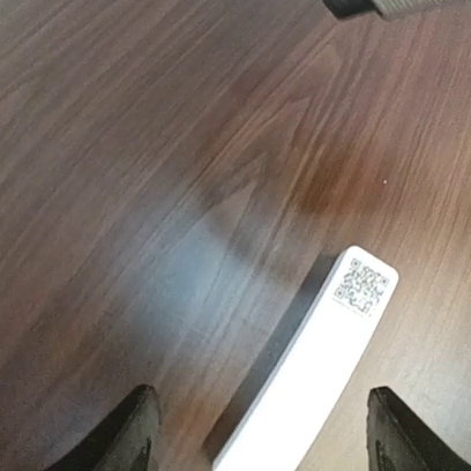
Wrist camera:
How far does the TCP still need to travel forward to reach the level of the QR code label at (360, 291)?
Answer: 104 millimeters.
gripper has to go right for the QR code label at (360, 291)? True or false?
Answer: True.
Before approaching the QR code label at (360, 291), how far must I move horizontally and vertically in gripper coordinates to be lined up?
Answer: 53 millimeters to the right, then 40 millimeters down.
